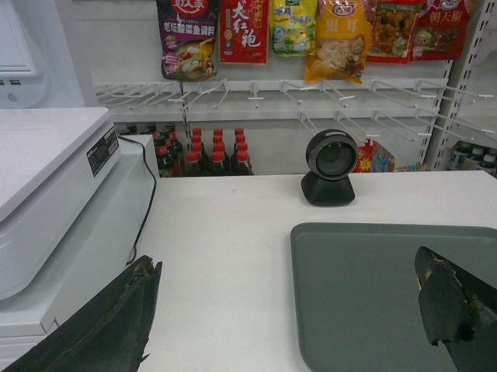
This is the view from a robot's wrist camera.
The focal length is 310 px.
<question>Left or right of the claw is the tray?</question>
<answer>right</answer>
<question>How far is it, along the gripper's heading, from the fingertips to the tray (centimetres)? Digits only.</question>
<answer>15.6</answer>
